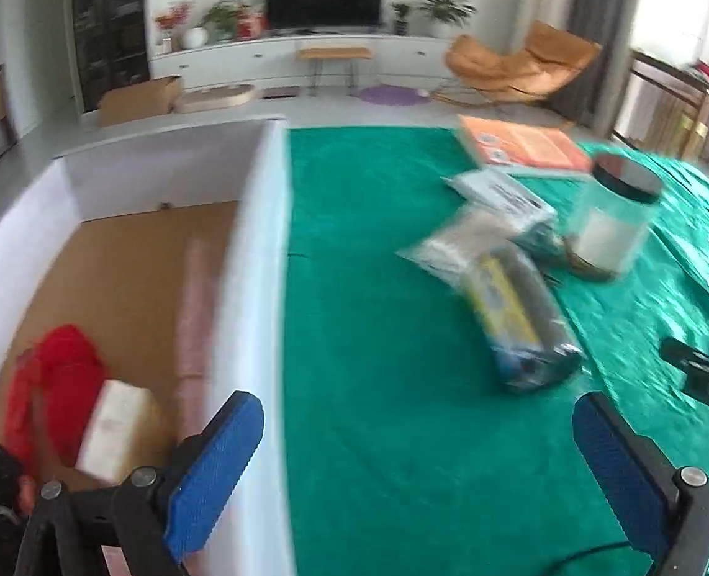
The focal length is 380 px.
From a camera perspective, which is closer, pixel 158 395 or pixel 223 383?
pixel 223 383

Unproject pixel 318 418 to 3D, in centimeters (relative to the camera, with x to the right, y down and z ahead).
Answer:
(-2.7, 8.8, 25.0)

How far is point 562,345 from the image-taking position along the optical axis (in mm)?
221

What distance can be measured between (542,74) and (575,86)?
2.833 feet

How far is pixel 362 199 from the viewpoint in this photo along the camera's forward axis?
442 millimetres

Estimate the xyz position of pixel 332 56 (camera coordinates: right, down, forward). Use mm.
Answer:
(-203, -1546, 2238)

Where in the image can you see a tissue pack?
(113, 434)

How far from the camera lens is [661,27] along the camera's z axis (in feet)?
4.759

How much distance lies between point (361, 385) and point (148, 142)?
0.359 m

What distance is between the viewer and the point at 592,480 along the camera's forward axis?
0.200m

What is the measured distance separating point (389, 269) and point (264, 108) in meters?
2.326

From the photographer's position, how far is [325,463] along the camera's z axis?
226 millimetres

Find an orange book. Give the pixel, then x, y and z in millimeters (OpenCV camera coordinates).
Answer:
(523, 149), at (252, -216, 517)

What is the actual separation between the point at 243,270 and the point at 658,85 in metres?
2.557

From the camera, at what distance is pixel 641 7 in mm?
1392

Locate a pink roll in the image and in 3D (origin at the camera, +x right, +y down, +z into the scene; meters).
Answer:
[197,307], at (-0.144, 0.017, 0.326)

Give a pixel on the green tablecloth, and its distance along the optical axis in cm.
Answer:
[398, 357], 28.5 cm

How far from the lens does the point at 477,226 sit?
36.3 cm

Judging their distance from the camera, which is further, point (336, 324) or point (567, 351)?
point (336, 324)

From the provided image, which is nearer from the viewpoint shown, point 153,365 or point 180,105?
point 153,365

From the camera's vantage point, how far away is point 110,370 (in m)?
0.275
